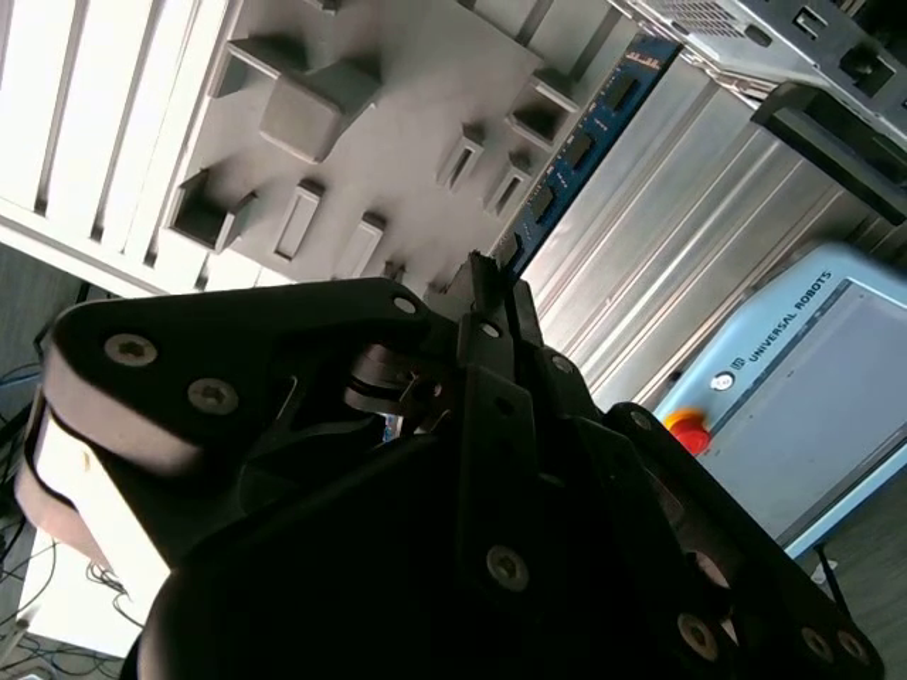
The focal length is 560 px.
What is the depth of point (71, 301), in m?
1.36
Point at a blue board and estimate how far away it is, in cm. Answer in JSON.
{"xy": [649, 55], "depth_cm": 14.7}
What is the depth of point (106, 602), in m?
1.75
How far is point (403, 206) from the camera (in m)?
0.39
